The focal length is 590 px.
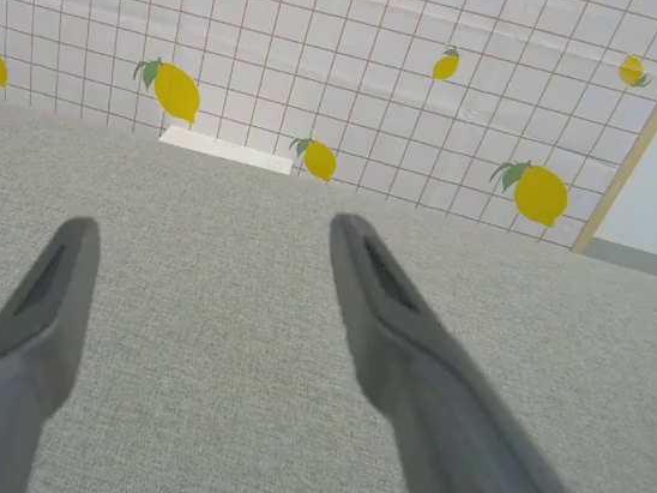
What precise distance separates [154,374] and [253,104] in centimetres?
69.1

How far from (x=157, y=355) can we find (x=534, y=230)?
2.607ft

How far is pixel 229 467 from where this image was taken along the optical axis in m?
0.225

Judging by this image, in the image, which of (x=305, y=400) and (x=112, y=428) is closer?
(x=112, y=428)

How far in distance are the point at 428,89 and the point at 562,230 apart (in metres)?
0.293

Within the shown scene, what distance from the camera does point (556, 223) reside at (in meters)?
0.953

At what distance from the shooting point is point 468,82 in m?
0.851

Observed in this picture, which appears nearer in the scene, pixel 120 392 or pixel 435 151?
pixel 120 392

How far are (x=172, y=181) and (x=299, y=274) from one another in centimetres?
11.4

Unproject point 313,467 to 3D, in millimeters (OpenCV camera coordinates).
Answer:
(-7, 84, 237)

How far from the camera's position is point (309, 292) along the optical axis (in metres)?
0.322

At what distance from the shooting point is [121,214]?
33.0 cm

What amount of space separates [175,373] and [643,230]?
1.065 m

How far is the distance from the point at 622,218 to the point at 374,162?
470 mm

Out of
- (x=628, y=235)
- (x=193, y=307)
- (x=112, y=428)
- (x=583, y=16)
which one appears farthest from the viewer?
(x=628, y=235)

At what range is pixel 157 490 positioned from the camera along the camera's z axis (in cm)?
20.8

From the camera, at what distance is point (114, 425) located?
0.221 meters

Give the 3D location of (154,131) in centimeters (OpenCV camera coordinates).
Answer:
(-27.6, -18.4, 90.9)

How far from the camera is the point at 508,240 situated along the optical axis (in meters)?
0.454

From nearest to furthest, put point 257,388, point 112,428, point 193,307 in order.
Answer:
1. point 112,428
2. point 257,388
3. point 193,307

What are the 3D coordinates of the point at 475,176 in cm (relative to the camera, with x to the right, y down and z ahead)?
(20.6, -10.3, 92.4)

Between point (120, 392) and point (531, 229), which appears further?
point (531, 229)

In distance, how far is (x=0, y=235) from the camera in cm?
28.4
